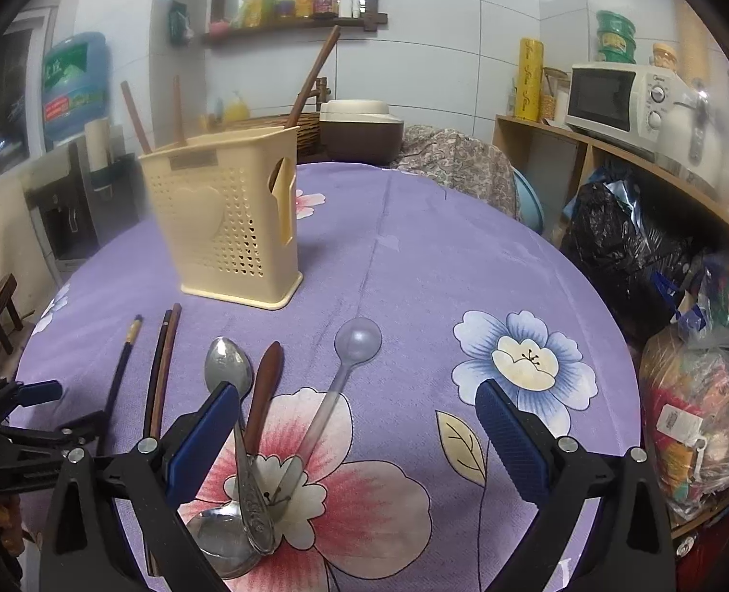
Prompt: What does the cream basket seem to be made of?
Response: plastic

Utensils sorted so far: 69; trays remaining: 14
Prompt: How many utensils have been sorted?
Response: 69 utensils

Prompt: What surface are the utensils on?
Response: a purple floral tablecloth

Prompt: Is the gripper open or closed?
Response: open

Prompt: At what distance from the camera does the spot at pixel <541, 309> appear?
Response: 272 millimeters

